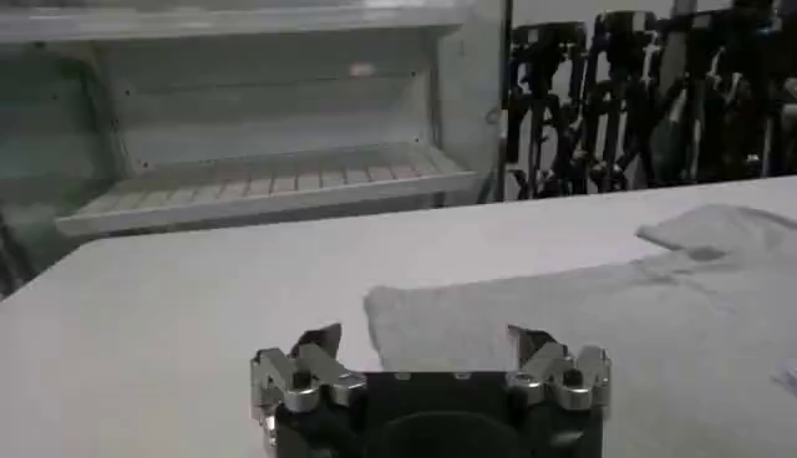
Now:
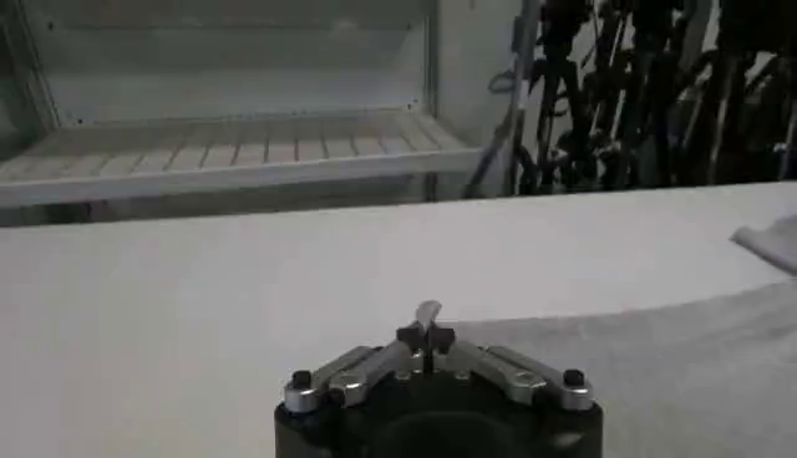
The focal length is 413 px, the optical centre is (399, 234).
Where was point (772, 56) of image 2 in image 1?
[738, 80]
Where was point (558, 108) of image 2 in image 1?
[543, 135]
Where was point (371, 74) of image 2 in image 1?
[383, 114]
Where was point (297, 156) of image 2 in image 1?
[321, 184]
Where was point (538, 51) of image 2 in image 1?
[524, 88]
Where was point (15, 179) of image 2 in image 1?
[107, 210]
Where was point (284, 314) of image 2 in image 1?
[316, 275]
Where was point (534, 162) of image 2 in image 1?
[526, 181]
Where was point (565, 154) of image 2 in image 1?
[553, 174]
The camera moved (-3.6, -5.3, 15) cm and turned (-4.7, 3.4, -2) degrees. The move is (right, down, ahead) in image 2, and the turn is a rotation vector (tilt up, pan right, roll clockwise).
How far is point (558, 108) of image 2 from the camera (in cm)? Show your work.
Same point in image 1: (543, 135)
Lens distortion: small
Without the rotation = (543, 135) rotated by (4.7, -3.4, 2) degrees = (523, 105)
Disparity in x = 523 - 558 = -35 px
Pixels from centre = 523 - 399 = 124 px
Depth = (focal length * move right - pixels from centre * move ahead) / disparity = (413 * (-3.6) - 124 * 15) / (-35) = (-1486.8 - 1860) / (-35) = -3346.8 / (-35) = 95.6 cm
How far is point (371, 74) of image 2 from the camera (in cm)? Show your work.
Same point in image 1: (383, 114)
Lens distortion: small
Without the rotation = (383, 114) rotated by (4.7, -3.4, 2) degrees = (363, 75)
Disparity in x = 363 - 371 = -8 px, too small to triangulate
Estimated depth ≈ 107.8 cm
